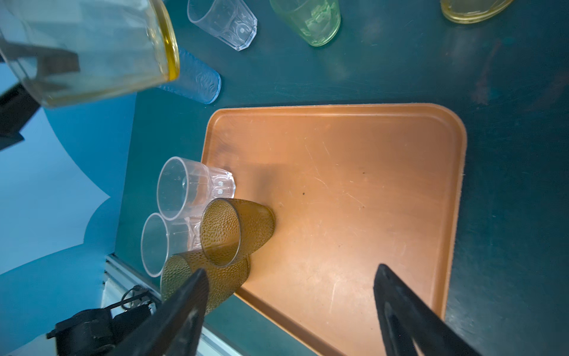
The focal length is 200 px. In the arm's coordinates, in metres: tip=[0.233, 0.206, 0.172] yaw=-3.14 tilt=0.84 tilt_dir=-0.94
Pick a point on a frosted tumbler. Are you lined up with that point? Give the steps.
Frosted tumbler: at (192, 183)
Going straight down, the gripper lands at: (361, 233)
Error right in the image ≈ -0.196 m
Error up in the image ≈ 0.056 m
Image right, in the arm's axes = (cos(yaw), sin(yaw)) = (cos(-3.14), sin(-3.14)) = (-1.000, -0.002)
Image up, in the arm's axes = (-sin(yaw), cos(yaw)) = (0.002, -1.000)
Move = error right × image right + error up × image up = -0.196 × (-1.000, -0.002) + 0.056 × (0.002, -1.000) = (0.196, -0.056) m
Target = tip + move = (0.233, 0.206) + (0.196, -0.056) = (0.429, 0.150) m
Length of the move = √(0.196² + (-0.056)²) = 0.204 m
Lined up (within 0.02 m)? 0.204 ≥ 0.02, so no
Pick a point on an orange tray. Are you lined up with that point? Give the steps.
Orange tray: at (354, 172)
Going straight down, the gripper lands at: (361, 233)
Error right in the image ≈ -0.003 m
Error up in the image ≈ 0.065 m
Image right, in the arm's axes = (cos(yaw), sin(yaw)) = (cos(-3.14), sin(-3.14)) = (-1.000, -0.002)
Image up, in the arm's axes = (-sin(yaw), cos(yaw)) = (0.002, -1.000)
Move = error right × image right + error up × image up = -0.003 × (-1.000, -0.002) + 0.065 × (0.002, -1.000) = (0.003, -0.065) m
Target = tip + move = (0.233, 0.206) + (0.003, -0.065) = (0.236, 0.141) m
Length of the move = √(0.003² + (-0.065)²) = 0.065 m
Lined up (within 0.02 m)? 0.065 ≥ 0.02, so no
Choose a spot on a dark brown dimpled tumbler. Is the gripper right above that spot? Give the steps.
Dark brown dimpled tumbler: at (244, 221)
Going straight down, the gripper lands at: (361, 233)
Error right in the image ≈ -0.107 m
Error up in the image ≈ 0.013 m
Image right, in the arm's axes = (cos(yaw), sin(yaw)) = (cos(-3.14), sin(-3.14)) = (-1.000, -0.002)
Image up, in the arm's axes = (-sin(yaw), cos(yaw)) = (0.002, -1.000)
Move = error right × image right + error up × image up = -0.107 × (-1.000, -0.002) + 0.013 × (0.002, -1.000) = (0.107, -0.013) m
Target = tip + move = (0.233, 0.206) + (0.107, -0.013) = (0.340, 0.193) m
Length of the move = √(0.107² + (-0.013)²) = 0.108 m
Lined up (within 0.02 m)? 0.108 ≥ 0.02, so no
